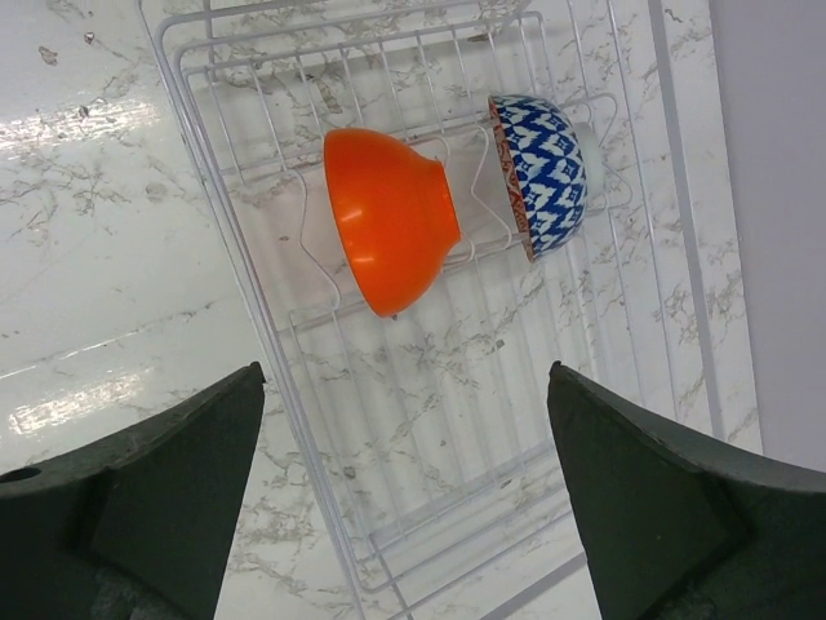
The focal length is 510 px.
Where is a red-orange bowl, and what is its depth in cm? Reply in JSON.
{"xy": [386, 213], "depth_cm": 25.4}
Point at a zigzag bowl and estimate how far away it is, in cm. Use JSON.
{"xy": [541, 175], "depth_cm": 29.3}
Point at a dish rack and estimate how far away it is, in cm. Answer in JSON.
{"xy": [426, 503], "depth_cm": 42.7}
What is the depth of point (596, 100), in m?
0.450
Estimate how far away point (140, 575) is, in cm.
8.3
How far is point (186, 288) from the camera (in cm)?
33.7
